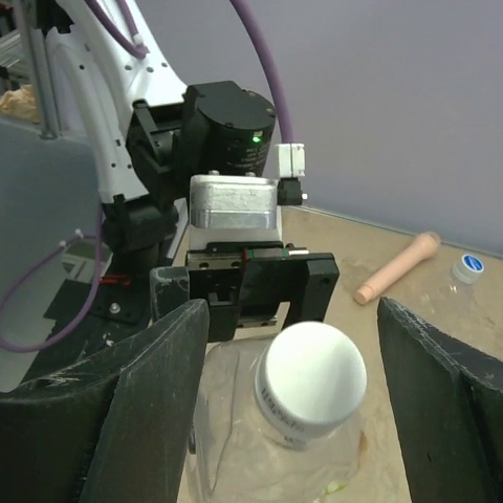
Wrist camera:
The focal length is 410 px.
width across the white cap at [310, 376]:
0.042 metres.
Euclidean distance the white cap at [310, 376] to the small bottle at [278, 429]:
0.023 metres.
